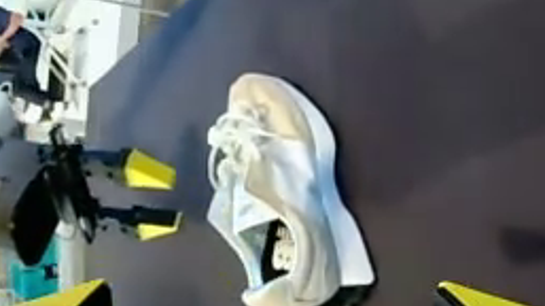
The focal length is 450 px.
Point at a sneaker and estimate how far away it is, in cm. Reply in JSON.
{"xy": [280, 211], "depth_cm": 40.1}
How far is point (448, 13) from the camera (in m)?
0.39
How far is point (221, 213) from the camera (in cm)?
43.7
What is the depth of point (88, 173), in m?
0.37
